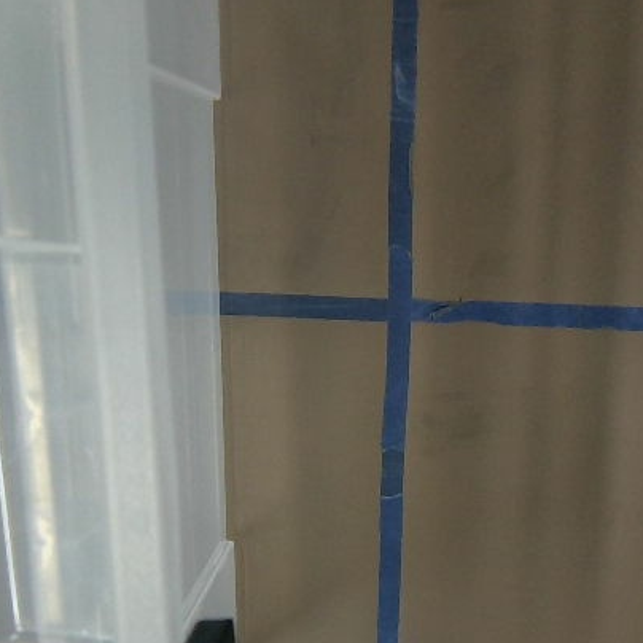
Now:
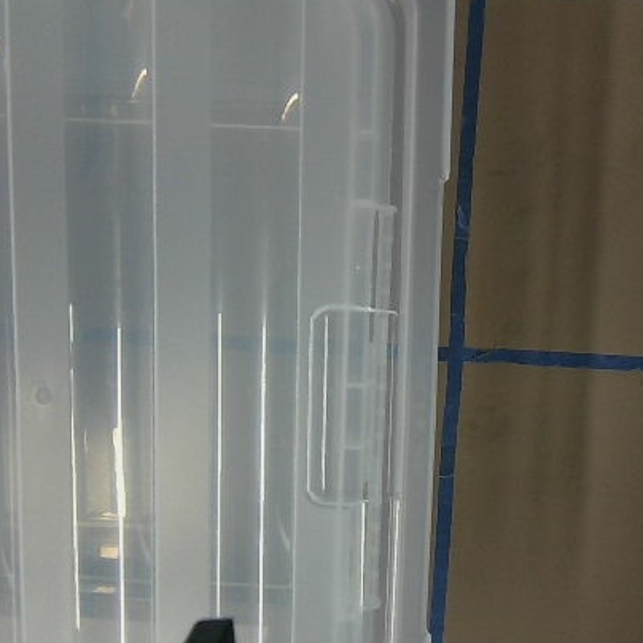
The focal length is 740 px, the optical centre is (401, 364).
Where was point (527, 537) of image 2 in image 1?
[516, 585]
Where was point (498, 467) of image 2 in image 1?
[471, 482]
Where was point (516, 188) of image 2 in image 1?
[491, 30]
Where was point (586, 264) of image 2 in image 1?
[610, 158]
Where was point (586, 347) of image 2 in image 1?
[610, 296]
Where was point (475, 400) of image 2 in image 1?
[431, 381]
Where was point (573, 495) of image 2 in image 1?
[588, 525]
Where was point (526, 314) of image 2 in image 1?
[510, 243]
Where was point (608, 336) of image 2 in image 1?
out of view
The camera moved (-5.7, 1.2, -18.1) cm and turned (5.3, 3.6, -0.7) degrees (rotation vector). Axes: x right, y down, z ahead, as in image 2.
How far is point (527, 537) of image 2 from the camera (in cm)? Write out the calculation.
Same point in image 1: (516, 585)
Lens distortion: small
Without the rotation = (516, 585) rotated by (-5.3, -3.6, 0.7) degrees = (469, 661)
Shift in y = 661 − 537 = 124 px
Pixels from centre = 661 − 364 = 297 px
Depth = (focal length × move down − pixels from centre × move ahead) ÷ shift = (740 × 1.2 − 297 × (-18.1)) ÷ 124 = (888 − (-5375.7)) ÷ 124 = 6263.7 ÷ 124 = 50.5 cm
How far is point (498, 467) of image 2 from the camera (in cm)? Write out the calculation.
Same point in image 1: (471, 482)
Lens distortion: small
Without the rotation = (471, 482) rotated by (-5.3, -3.6, 0.7) degrees = (423, 553)
Shift in y = 553 − 467 = 86 px
Pixels from centre = 553 − 364 = 189 px
Depth = (focal length × move down − pixels from centre × move ahead) ÷ shift = (740 × 1.2 − 189 × (-18.1)) ÷ 86 = (888 − (-3420.9)) ÷ 86 = 4308.9 ÷ 86 = 50.1 cm
